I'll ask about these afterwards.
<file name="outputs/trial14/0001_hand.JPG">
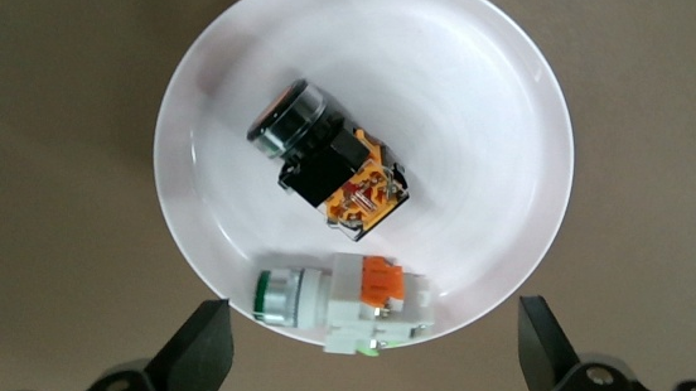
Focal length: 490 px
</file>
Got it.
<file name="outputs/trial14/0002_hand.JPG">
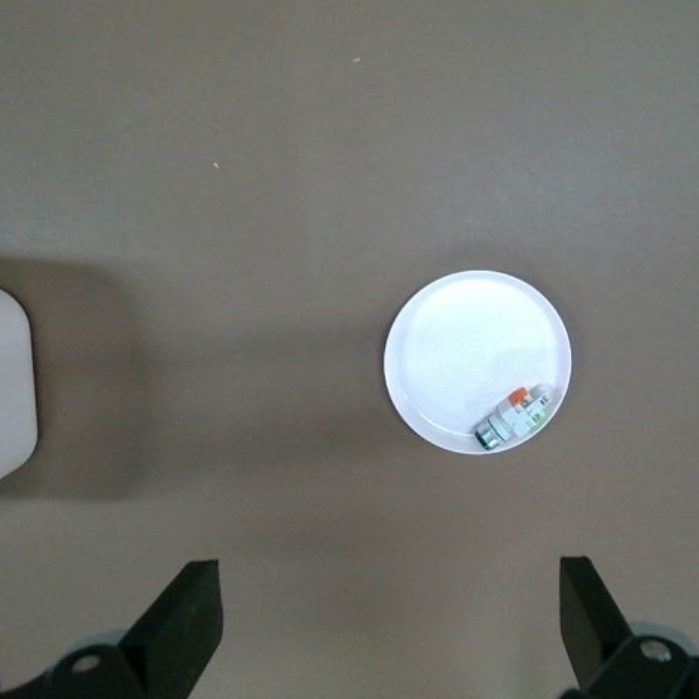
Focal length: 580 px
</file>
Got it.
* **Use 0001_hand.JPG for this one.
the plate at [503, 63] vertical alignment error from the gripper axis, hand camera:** 8 cm up
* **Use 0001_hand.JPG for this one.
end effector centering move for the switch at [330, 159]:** 2 cm to the left, 4 cm up
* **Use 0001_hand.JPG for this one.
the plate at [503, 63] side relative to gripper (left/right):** Right
